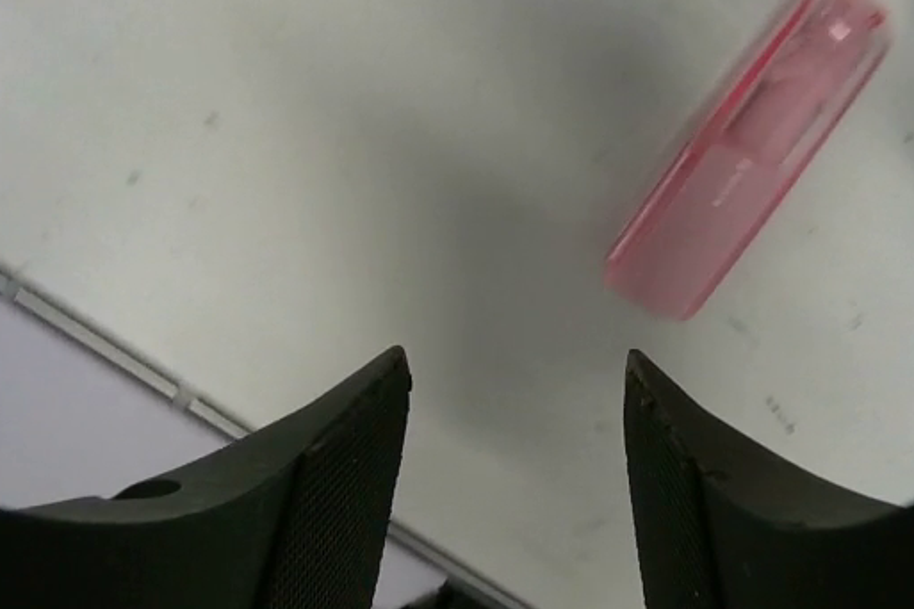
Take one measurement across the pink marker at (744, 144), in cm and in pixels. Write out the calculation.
Physical span: about 2.4 cm
Endpoints: (707, 117), (793, 180)
Span in the image = sqrt((793 - 707)^2 + (180 - 117)^2) = 107 px
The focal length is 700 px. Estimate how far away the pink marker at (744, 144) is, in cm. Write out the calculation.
Depth = focal length * physical span / span in the image = 700 * 2.4 / 107 = 15.7 cm
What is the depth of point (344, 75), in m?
0.168
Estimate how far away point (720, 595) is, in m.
0.068
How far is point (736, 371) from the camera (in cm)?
20.0
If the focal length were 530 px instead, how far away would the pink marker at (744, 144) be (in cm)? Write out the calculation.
Depth = focal length * physical span / span in the image = 530 * 2.4 / 107 = 11.9 cm
